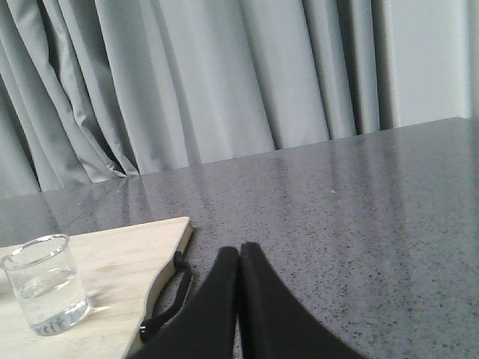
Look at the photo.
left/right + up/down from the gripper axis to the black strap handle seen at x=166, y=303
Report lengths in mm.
left by 63 mm and down by 144 mm
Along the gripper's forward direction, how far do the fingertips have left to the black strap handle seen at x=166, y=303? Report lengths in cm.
15.6 cm
